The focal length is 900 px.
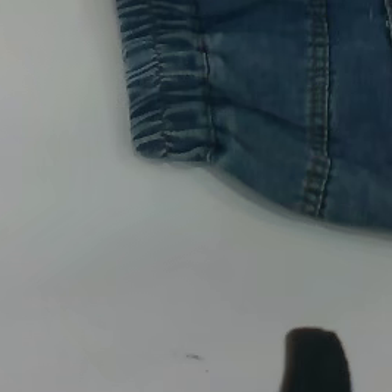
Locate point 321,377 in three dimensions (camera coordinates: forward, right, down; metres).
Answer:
(0.109, 0.015, 0.022)

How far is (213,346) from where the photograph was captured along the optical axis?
1.346ft

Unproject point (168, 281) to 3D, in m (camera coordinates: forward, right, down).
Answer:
(0.429, -0.013, 0.041)

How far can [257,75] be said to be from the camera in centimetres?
44.9

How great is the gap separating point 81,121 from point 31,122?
2.6cm

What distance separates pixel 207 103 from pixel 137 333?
11.9 cm

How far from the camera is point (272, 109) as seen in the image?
444mm

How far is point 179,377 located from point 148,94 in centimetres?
14.2

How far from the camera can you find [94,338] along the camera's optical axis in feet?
1.36

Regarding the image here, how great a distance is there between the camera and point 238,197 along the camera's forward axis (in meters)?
0.45

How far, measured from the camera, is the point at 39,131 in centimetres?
46.7

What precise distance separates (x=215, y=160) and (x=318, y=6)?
9.6 centimetres

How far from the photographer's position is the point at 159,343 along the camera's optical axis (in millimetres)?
413

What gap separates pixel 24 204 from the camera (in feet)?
1.48

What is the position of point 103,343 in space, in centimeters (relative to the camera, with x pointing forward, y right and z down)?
(41.5, -4.2, 6.8)

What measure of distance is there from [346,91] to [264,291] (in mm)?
108

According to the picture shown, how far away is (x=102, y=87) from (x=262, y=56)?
3.50 inches

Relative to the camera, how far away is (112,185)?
17.93 inches
